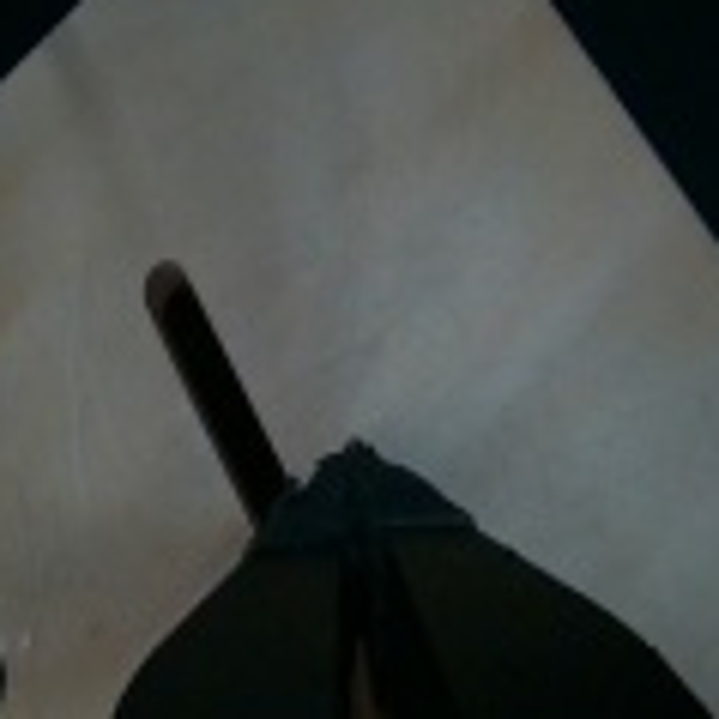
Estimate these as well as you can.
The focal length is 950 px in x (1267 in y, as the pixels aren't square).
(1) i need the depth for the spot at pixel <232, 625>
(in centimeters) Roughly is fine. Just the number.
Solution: 10
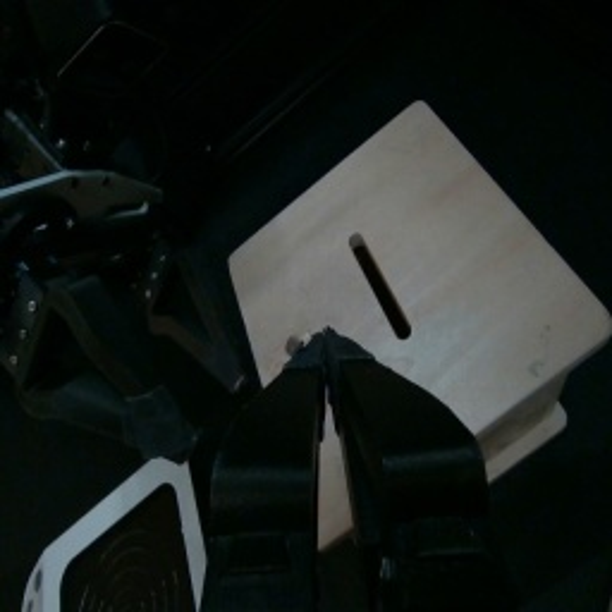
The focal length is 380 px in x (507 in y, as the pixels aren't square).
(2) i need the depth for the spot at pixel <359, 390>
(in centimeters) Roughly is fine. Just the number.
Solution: 10
